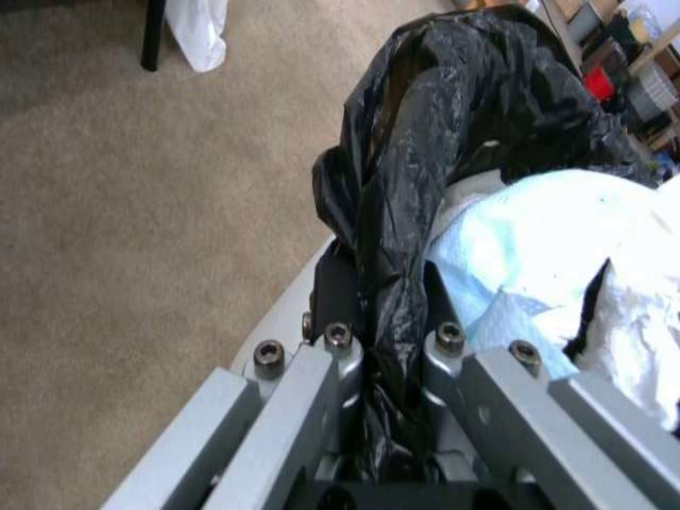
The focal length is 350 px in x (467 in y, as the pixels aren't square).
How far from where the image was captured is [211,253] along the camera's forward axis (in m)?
0.542

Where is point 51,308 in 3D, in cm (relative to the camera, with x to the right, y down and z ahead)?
(-34.8, 4.8, 40.7)

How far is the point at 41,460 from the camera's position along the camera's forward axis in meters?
0.358

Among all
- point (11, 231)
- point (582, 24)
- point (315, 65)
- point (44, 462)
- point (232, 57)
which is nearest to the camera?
point (44, 462)

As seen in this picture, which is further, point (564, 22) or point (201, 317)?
point (564, 22)

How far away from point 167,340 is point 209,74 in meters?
0.405

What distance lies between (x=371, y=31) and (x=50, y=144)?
906 mm

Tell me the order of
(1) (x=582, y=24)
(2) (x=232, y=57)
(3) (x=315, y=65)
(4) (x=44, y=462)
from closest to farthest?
(4) (x=44, y=462)
(2) (x=232, y=57)
(3) (x=315, y=65)
(1) (x=582, y=24)

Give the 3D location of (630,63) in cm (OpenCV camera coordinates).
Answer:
(251.4, -125.5, 300.9)

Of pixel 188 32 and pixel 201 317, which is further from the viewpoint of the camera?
pixel 188 32

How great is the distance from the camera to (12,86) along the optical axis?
0.468 meters

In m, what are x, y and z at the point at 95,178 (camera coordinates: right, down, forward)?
(-0.352, -0.082, 0.487)

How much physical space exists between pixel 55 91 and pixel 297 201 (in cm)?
39.2

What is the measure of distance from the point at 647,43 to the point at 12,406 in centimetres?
438.4

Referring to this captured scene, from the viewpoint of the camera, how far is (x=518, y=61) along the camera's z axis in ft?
0.492

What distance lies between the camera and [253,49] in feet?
2.498

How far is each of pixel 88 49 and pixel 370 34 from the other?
0.783 meters

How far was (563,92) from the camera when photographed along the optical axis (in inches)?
6.17

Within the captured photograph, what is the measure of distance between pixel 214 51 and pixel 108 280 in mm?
386

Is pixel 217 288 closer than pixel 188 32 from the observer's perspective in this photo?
Yes

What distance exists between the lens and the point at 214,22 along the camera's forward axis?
0.637 metres

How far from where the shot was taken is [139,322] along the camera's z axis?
1.490 feet

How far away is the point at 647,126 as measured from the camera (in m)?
3.175
